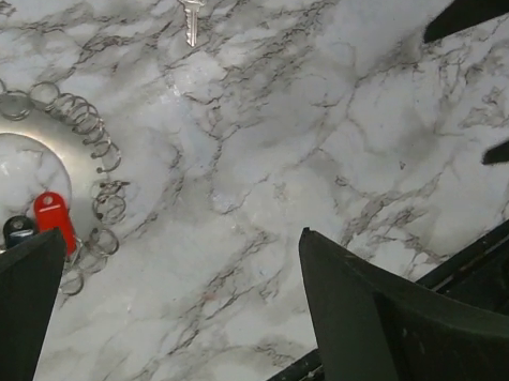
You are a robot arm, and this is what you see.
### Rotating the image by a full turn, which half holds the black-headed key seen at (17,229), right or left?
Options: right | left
left

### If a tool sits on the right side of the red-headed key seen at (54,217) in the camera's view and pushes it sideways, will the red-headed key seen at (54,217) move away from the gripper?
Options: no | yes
yes

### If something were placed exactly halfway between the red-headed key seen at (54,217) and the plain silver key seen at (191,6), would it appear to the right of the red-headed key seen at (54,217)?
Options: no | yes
yes

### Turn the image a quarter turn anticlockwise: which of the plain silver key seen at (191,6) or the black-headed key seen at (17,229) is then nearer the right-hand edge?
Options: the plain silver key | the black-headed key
the black-headed key

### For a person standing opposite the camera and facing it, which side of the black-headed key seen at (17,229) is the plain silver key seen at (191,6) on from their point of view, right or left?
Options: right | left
left

